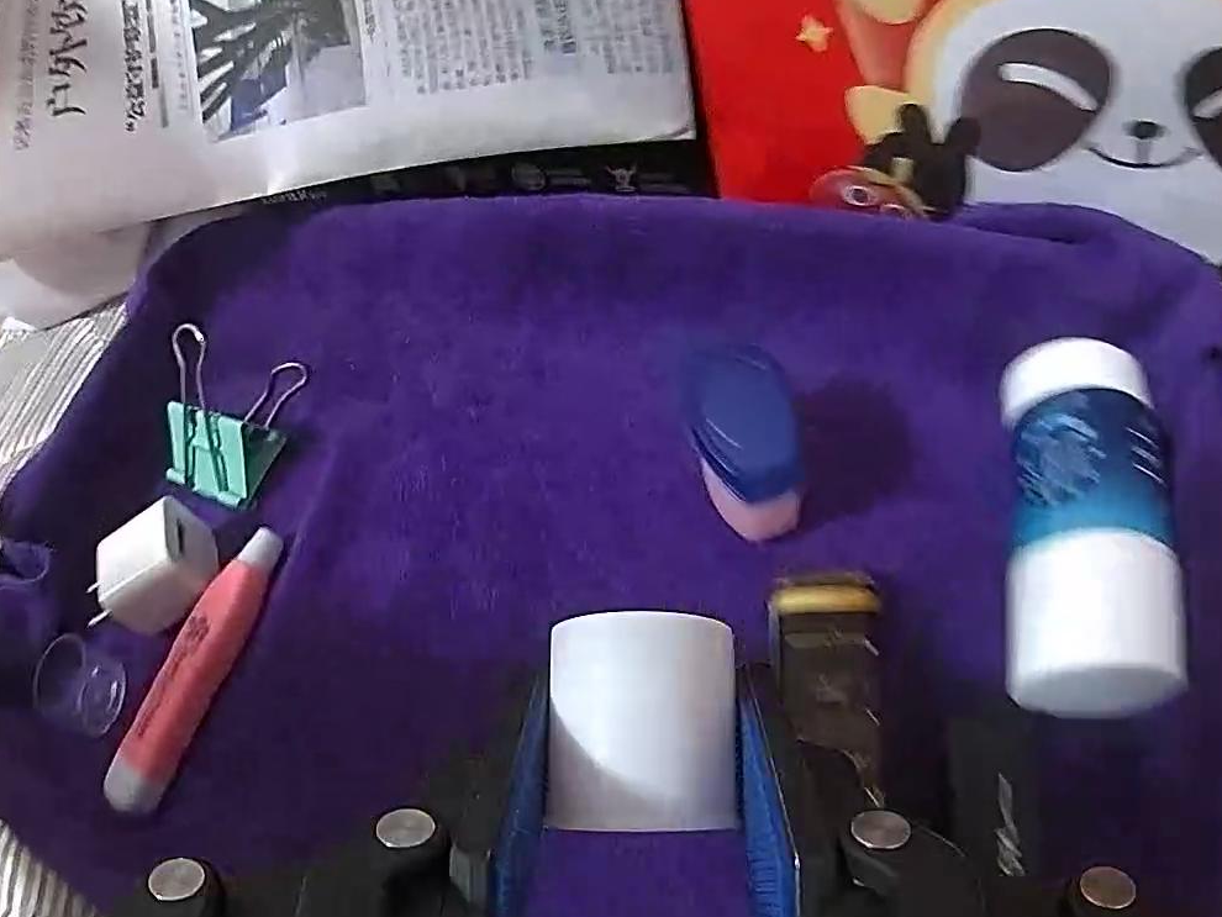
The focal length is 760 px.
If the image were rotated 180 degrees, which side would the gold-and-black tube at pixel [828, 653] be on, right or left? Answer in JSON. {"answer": "left"}
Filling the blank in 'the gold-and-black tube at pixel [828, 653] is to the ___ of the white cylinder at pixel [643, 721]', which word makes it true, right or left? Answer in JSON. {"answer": "right"}
